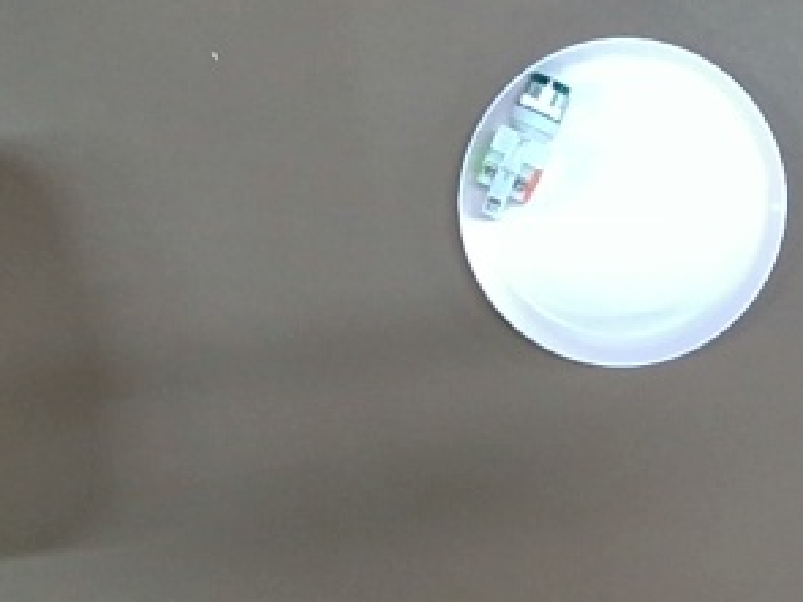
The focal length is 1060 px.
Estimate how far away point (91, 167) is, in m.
0.628
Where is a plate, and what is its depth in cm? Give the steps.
Position in the image: (641, 246)
Opposite edges: (458, 202), (785, 202)
Size in pixels = 785 - 458 = 327 px
True size ≈ 18.4 cm
Depth = focal length * true size / size in pixels = 1060 * 18.4 / 327 = 59.6 cm
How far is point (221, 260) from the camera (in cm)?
63.0
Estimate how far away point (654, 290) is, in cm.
61.2
